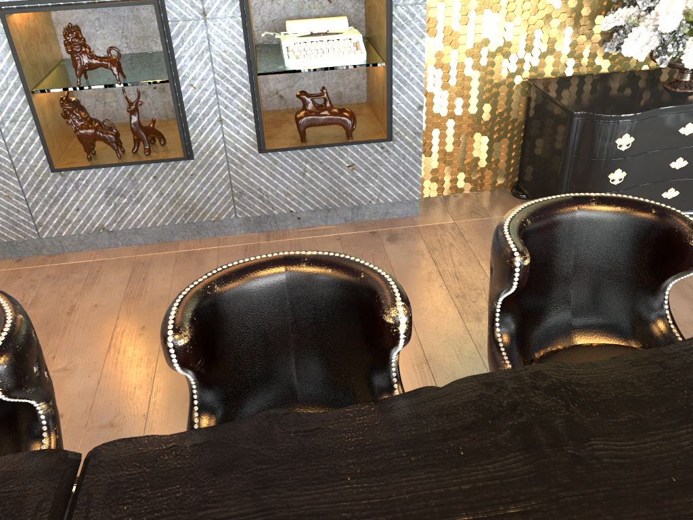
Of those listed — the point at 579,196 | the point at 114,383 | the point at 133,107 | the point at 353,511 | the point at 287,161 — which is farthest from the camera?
the point at 287,161

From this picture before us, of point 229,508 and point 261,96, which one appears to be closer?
point 229,508

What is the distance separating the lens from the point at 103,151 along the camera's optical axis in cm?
333

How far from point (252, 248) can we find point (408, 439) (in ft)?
8.13

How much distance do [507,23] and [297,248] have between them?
175cm

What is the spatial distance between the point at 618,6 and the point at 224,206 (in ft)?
8.33

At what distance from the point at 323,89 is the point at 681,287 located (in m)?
2.09

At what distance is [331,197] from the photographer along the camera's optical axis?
3.53 meters

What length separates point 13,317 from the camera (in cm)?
118

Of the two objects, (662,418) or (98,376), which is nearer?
(662,418)

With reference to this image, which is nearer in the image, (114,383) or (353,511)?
(353,511)

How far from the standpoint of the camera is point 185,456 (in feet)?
3.57

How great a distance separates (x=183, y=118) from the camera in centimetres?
316

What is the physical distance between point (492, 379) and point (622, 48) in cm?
249

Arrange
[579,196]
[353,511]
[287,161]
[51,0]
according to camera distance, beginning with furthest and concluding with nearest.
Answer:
[287,161]
[51,0]
[579,196]
[353,511]

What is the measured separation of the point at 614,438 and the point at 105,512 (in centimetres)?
89

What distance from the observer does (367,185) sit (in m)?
3.52

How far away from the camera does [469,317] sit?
9.37ft

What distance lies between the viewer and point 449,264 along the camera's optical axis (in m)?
3.24

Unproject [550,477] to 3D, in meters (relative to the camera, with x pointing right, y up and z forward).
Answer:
(0.35, -0.38, 1.02)

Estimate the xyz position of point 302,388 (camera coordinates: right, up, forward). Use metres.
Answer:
(-0.10, -0.31, 1.40)

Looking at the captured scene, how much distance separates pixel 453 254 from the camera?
3.33m

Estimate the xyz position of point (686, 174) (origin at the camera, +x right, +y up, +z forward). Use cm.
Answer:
(188, 44, 332)
